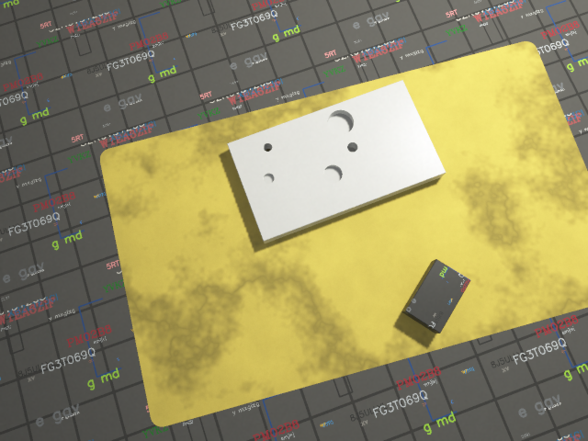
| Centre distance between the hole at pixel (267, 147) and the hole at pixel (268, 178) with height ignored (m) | 0.036 |
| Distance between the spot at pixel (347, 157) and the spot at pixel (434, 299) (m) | 0.176 |
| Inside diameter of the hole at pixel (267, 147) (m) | 0.010 |
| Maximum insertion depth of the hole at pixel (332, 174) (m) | 0.006 |
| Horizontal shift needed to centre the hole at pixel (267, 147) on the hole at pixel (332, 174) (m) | 0.078 |
